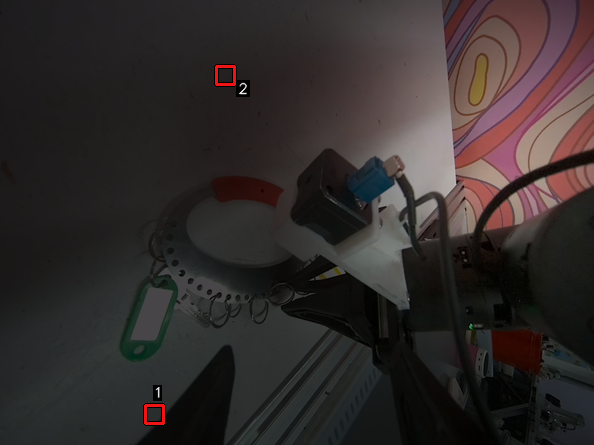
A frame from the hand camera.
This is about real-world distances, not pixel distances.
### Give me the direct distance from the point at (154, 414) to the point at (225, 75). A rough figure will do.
0.22 m.

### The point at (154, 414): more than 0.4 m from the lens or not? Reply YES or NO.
NO.

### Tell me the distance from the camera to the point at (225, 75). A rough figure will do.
0.19 m.

